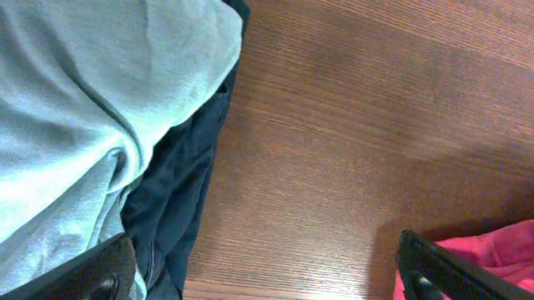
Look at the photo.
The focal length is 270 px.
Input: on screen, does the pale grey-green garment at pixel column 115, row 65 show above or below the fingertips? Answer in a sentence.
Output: The pale grey-green garment at pixel column 115, row 65 appears above the fingertips in the picture.
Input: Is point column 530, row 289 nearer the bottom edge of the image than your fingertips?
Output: Yes.
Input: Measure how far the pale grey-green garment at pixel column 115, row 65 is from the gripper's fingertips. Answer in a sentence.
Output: From the end effector fingertips to the pale grey-green garment at pixel column 115, row 65 it is 10.1cm.
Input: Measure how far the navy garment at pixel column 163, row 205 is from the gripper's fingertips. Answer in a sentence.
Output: From the end effector fingertips to the navy garment at pixel column 163, row 205 it is 8.0cm.
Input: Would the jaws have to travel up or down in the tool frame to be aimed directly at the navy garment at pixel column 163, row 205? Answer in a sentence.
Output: In gripper coordinates, pointing straight at the navy garment at pixel column 163, row 205 requires the gripper to move down.
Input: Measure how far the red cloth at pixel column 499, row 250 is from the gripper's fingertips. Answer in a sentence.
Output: From the end effector fingertips to the red cloth it is 27.1cm.
